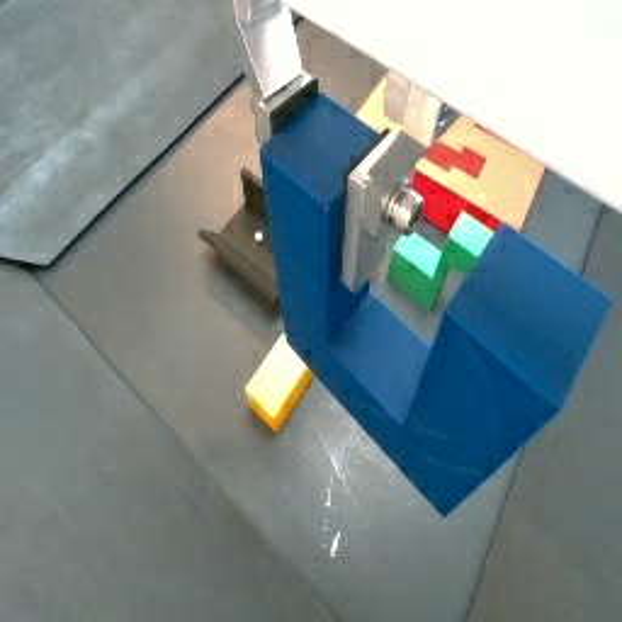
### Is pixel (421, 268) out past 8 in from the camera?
Yes.

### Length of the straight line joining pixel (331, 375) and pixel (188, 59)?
Around 529 mm.

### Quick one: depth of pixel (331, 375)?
Around 184 mm.

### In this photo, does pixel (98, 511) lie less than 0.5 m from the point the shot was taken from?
Yes.

